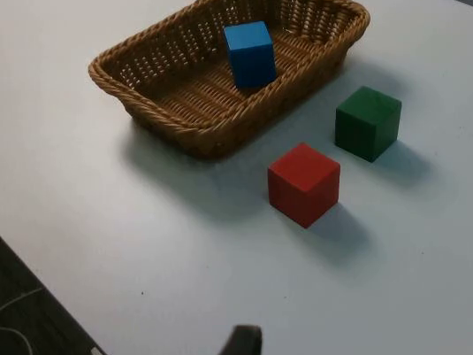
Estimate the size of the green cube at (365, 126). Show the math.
True span ≈ 6.8 cm
Edge pixels: (354, 153), (379, 93)
Apparent span = √((379 - 354)² + (153 - 93)²) = 65 px
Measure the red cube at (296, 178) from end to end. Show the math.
True span ≈ 7.4 cm
Edge pixels: (273, 163), (334, 204)
Apparent span = √((334 - 273)² + (204 - 163)²) = 73 px
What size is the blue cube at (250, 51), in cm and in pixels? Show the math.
True span ≈ 7.2 cm
Edge pixels: (246, 24), (257, 86)
Apparent span = √((257 - 246)² + (86 - 24)²) = 63 px
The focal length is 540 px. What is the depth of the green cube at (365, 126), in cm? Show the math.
Depth = focal length · true span / apparent span = 540 · 6.8 / 65 = 56.5 cm
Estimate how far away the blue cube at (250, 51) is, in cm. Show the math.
Depth = focal length · true span / apparent span = 540 · 7.2 / 63 = 61.7 cm
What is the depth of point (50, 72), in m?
0.710
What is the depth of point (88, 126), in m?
0.632
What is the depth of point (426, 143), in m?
0.592
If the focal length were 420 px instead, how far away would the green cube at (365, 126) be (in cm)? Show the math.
Depth = focal length · true span / apparent span = 420 · 6.8 / 65 = 43.9 cm
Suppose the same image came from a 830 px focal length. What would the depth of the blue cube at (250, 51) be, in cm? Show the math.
Depth = focal length · true span / apparent span = 830 · 7.2 / 63 = 94.9 cm
